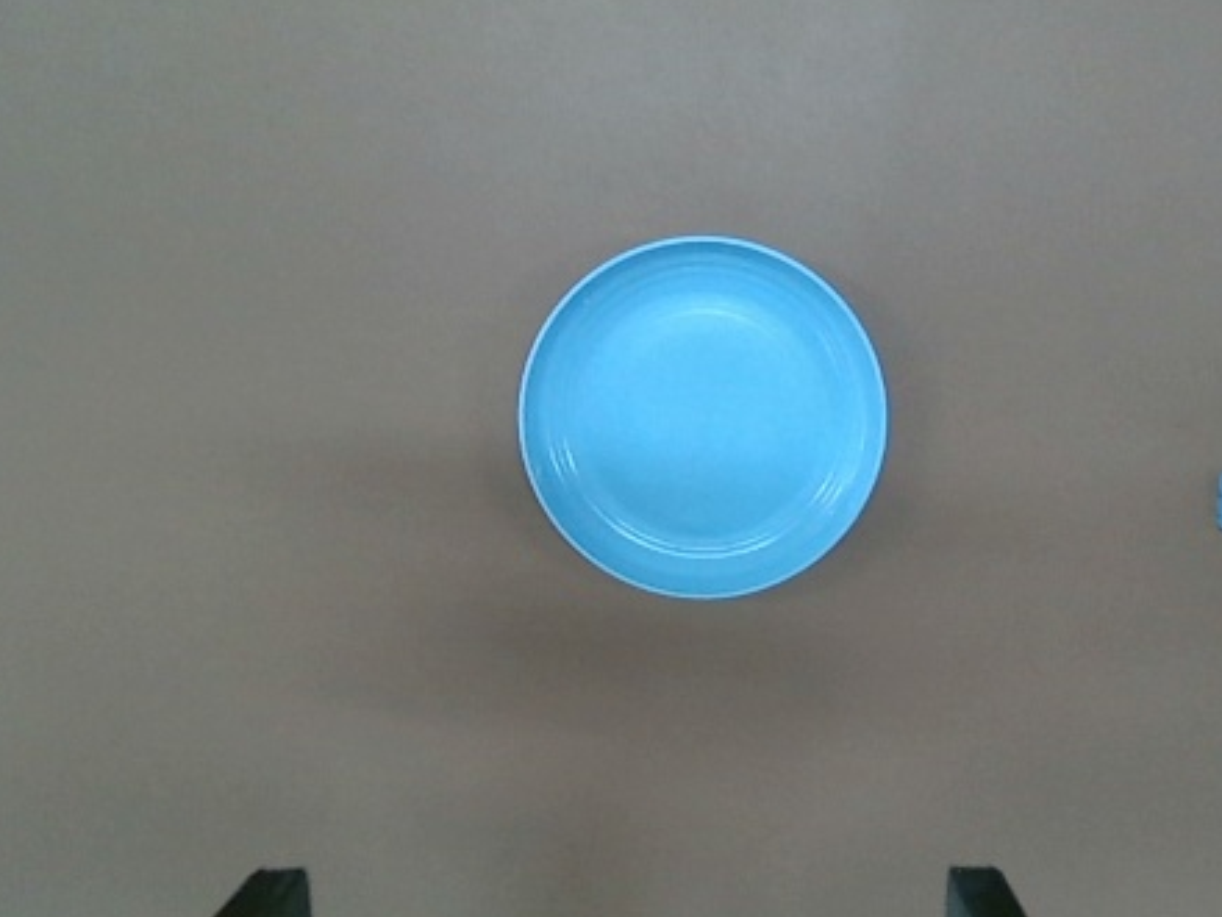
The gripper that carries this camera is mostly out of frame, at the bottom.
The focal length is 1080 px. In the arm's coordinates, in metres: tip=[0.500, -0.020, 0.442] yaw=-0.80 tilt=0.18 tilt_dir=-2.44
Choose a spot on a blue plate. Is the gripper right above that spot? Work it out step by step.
Blue plate: at (701, 395)
Going straight down, the gripper lands at: (689, 382)
Offset right in the picture ≈ 0.006 m
Offset up in the picture ≈ -0.008 m
Picture right, in the arm's axes = (cos(yaw), sin(yaw)) = (cos(-0.80), sin(-0.80)) = (0.697, -0.717)
Picture up, in the arm's axes = (-sin(yaw), cos(yaw)) = (0.717, 0.697)
Move = offset right * picture right + offset up * picture up = 0.006 * (0.697, -0.717) + (-0.008) * (0.717, 0.697) = (-0.002, -0.010) m
Target = tip + move = (0.500, -0.020) + (-0.002, -0.010) = (0.498, -0.030) m
Length of the move = sqrt((-0.002)^2 + (-0.010)^2) = 0.010 m
Lined up (within 0.02 m)? 0.010 < 0.02, so yes
